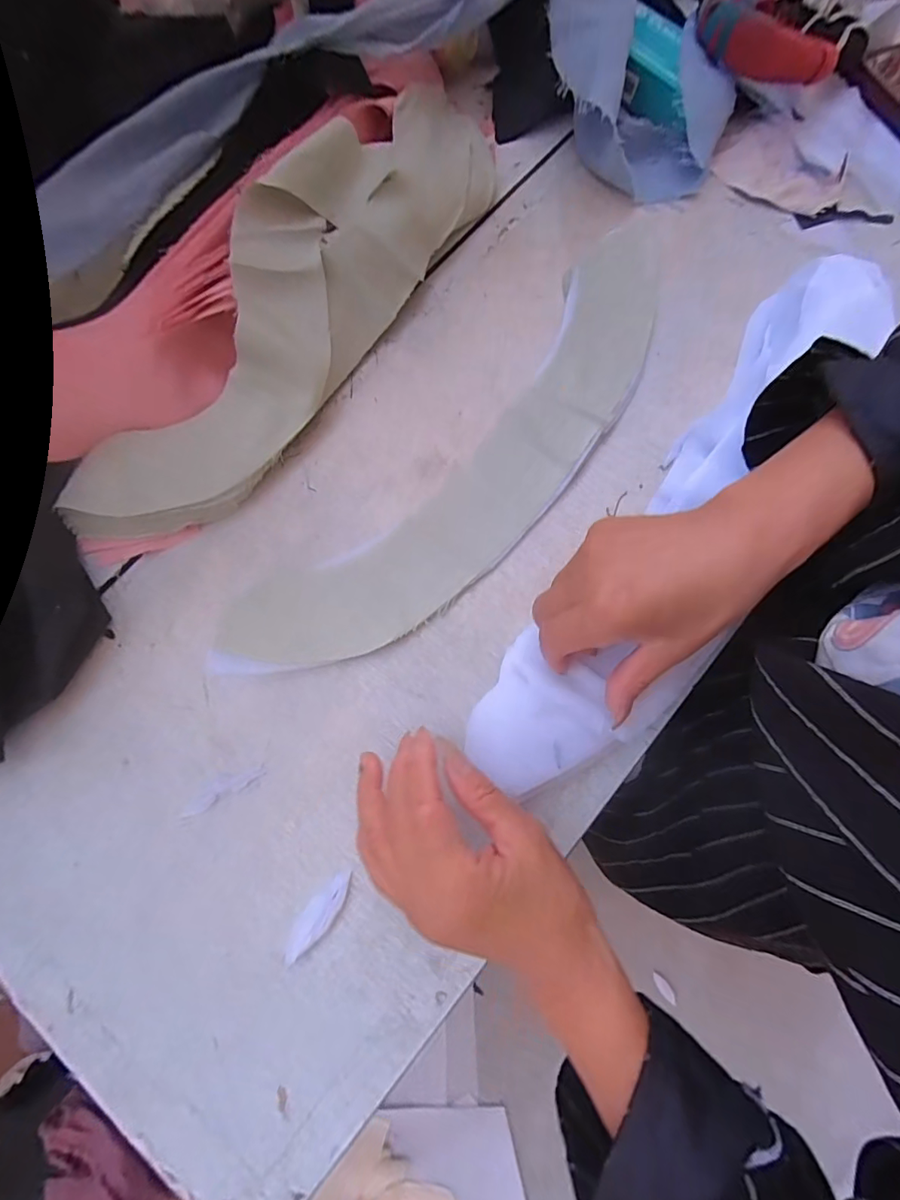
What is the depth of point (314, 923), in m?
0.283
